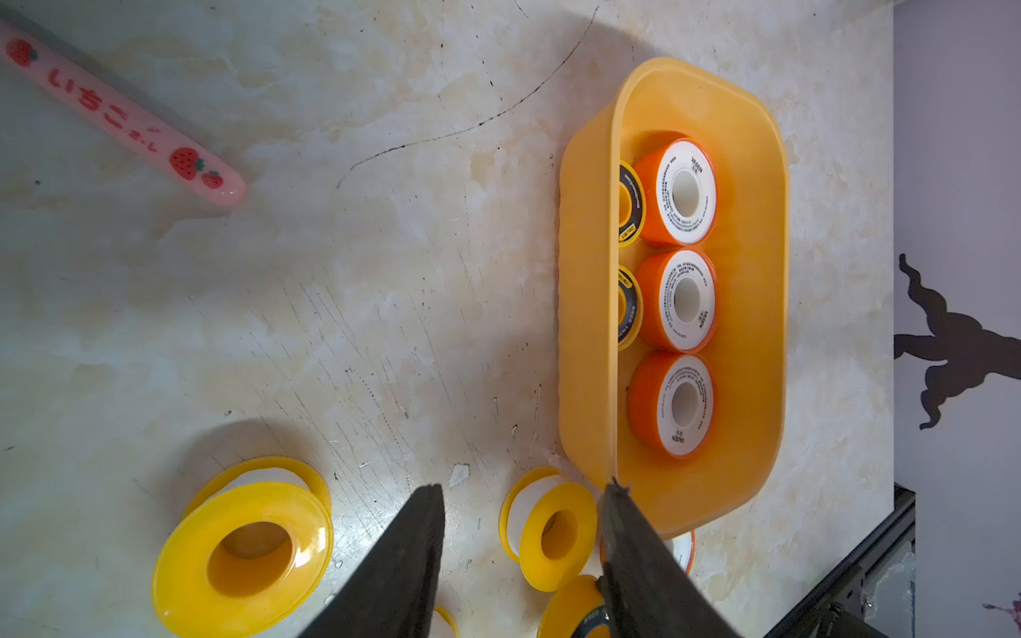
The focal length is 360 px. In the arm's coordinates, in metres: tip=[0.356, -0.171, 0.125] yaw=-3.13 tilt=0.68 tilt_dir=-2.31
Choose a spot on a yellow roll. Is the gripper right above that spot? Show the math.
Yellow roll: pixel (242, 561)
Going straight down, the gripper lands at: (416, 411)
Error right in the image ≈ -0.075 m
Error up in the image ≈ -0.049 m
Image right, in the arm's axes = (cos(yaw), sin(yaw)) = (cos(-3.13), sin(-3.13)) = (-1.000, -0.012)
Image up, in the arm's axes = (-sin(yaw), cos(yaw)) = (0.012, -1.000)
Move = error right × image right + error up × image up = -0.075 × (-1.000, -0.012) + (-0.049) × (0.012, -1.000) = (0.074, 0.050) m
Goal = tip + move = (0.356, -0.171) + (0.074, 0.050) = (0.430, -0.121) m
Length of the move = √(0.074² + 0.050²) = 0.089 m
Lined up (within 0.02 m)? 0.089 ≥ 0.02, so no
